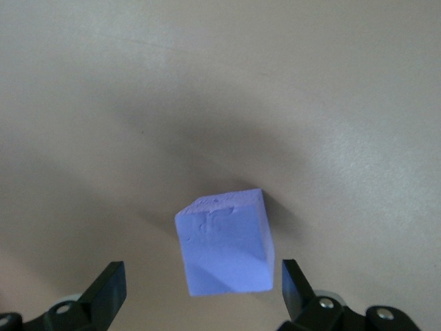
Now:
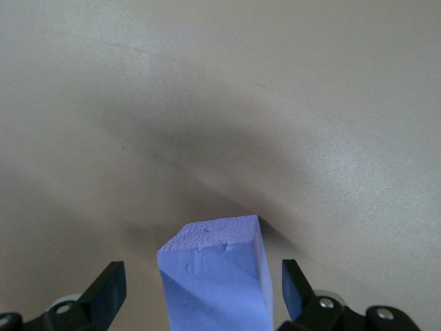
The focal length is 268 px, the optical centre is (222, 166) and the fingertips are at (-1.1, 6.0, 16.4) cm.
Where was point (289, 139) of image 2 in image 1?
[288, 121]
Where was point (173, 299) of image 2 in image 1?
[190, 255]
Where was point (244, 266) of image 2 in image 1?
[248, 225]
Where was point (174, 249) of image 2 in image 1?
[189, 213]
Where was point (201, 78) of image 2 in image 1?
[211, 69]
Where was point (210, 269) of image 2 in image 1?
[219, 229]
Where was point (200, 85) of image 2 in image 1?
[210, 75]
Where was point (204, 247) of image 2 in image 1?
[214, 210]
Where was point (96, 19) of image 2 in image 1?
[117, 18]
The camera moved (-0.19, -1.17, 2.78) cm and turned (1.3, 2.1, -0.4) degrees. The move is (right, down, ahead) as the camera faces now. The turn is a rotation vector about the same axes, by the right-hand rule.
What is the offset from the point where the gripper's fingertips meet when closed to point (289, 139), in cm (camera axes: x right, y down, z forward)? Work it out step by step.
Match in image 1: (288, 121)
Lens distortion: small
Without the rotation = (288, 121) rotated by (-1.3, -2.1, 0.4) degrees = (278, 128)
Shift in x = 278 − 289 = -11 px
Pixels from centre = 278 − 222 = 56 px
Depth = (focal length × move right − pixels from centre × move ahead) ÷ shift = (268 × (-0.19) − 56 × 2.78) ÷ (-11) = (-50.92 − 155.68) ÷ (-11) = -206.6 ÷ (-11) = 18.8 cm
Right of the camera = (x − centre x) × depth ÷ focal length = (289 − 222) × 18.8 ÷ 268 = 4.7 cm
Down from the camera = (y − centre y) × depth ÷ focal length = (139 − 166) × 18.8 ÷ 268 = -1.9 cm
From the fingertips = (right, down, depth) − fingertips = (4.7, -1.9, 18.8) − (-1.1, 6.0, 16.4) = (5.8, -7.9, 2.4) cm
Would the fingertips close on that exact spot? no
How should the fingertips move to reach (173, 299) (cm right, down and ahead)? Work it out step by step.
Match in image 1: (190, 255)
Lens distortion: small
Without the rotation = (190, 255) rotated by (-1.3, -2.1, 0.4) degrees = (179, 262)
Shift in y = 262 − 299 = -37 px
Pixels from centre = 262 − 166 = 96 px
Depth = (focal length × move down − pixels from centre × move ahead) ÷ shift = (268 × (-1.17) − 96 × 2.78) ÷ (-37) = (-313.56 − 266.88) ÷ (-37) = -580.44 ÷ (-37) = 15.7 cm
Right of the camera = (x − centre x) × depth ÷ focal length = (173 − 222) × 15.7 ÷ 268 = -2.9 cm
Down from the camera = (y − centre y) × depth ÷ focal length = (299 − 166) × 15.7 ÷ 268 = 7.8 cm
From the fingertips = (right, down, depth) − fingertips = (-2.9, 7.8, 15.7) − (-1.1, 6.0, 16.4) = (-1.8, 1.8, -0.7) cm
Would the fingertips close on that exact spot? maybe
